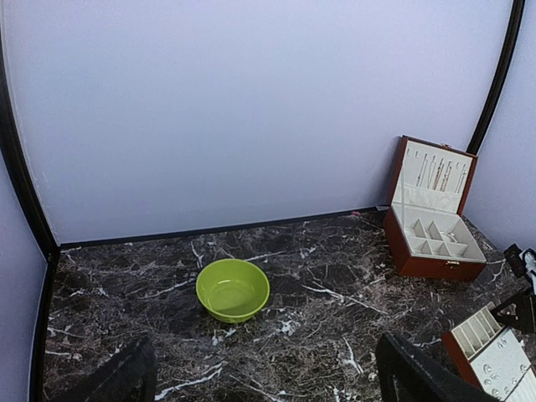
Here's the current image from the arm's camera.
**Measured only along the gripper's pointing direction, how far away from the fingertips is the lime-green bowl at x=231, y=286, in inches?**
12.2 inches

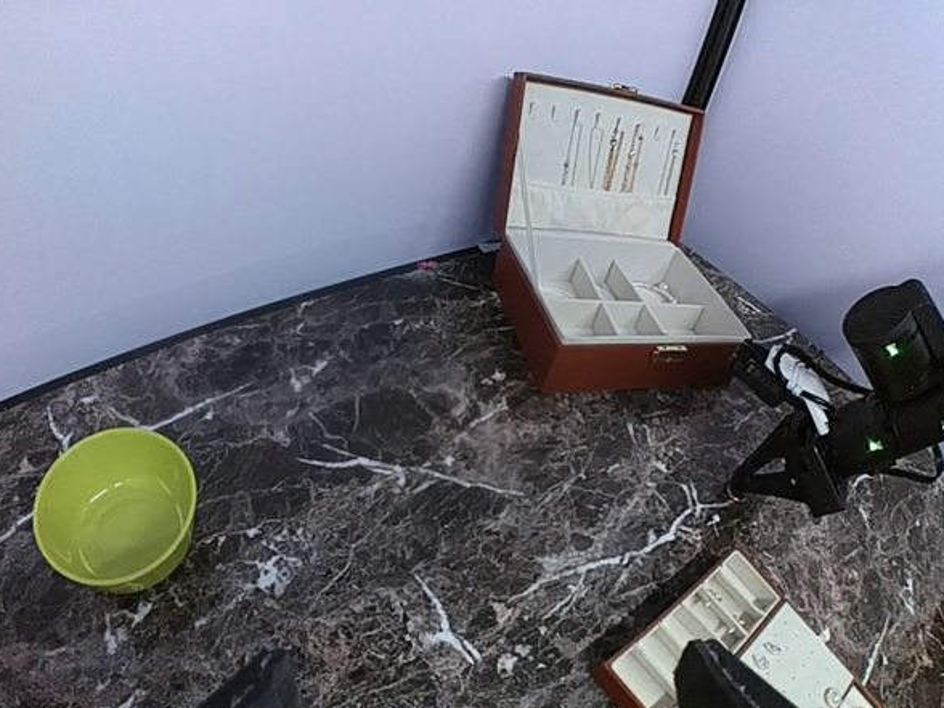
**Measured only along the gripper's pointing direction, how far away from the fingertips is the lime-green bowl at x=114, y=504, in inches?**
7.5 inches

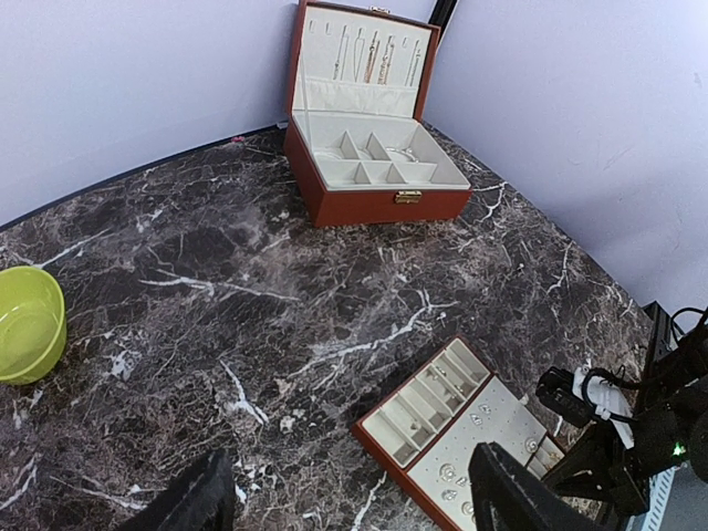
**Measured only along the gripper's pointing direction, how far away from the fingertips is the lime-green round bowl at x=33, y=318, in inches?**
6.6 inches

